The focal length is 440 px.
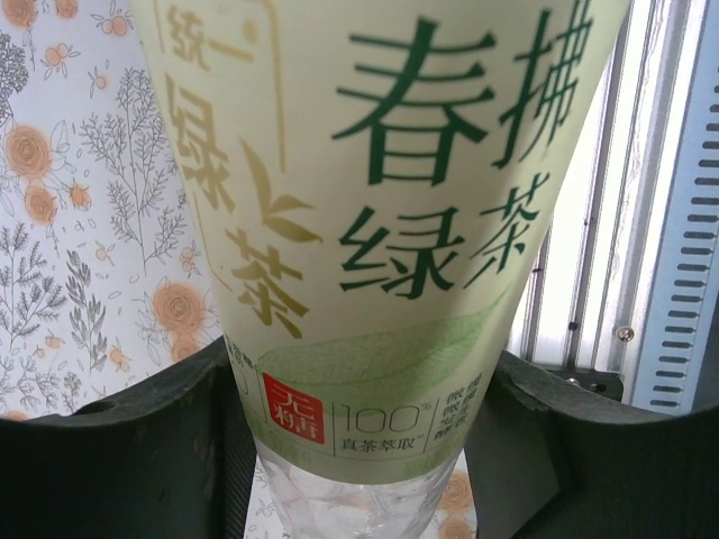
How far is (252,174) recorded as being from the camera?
0.051 m

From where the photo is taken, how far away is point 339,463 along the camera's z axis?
89 millimetres

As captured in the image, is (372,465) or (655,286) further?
(655,286)

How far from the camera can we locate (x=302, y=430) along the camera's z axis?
3.31 inches

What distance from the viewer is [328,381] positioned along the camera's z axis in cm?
7.1

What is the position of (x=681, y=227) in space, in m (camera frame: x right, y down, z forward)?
(0.213, -0.028, 0.285)

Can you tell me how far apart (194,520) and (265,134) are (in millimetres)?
77

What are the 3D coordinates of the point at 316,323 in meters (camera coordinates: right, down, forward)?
(-0.006, 0.008, 0.064)

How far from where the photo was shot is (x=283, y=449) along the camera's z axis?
9.4 cm

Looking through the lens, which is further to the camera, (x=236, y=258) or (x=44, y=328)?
(x=44, y=328)

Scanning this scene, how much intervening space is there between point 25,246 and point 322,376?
1.333ft

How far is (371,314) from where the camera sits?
0.062m

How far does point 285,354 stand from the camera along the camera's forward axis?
7.0 cm

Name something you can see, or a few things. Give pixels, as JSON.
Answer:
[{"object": "clear bottle", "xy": [382, 168]}]

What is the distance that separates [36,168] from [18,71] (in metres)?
0.073

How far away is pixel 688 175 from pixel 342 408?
1.006 feet

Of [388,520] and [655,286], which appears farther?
[655,286]

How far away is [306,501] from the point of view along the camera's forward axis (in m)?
0.109
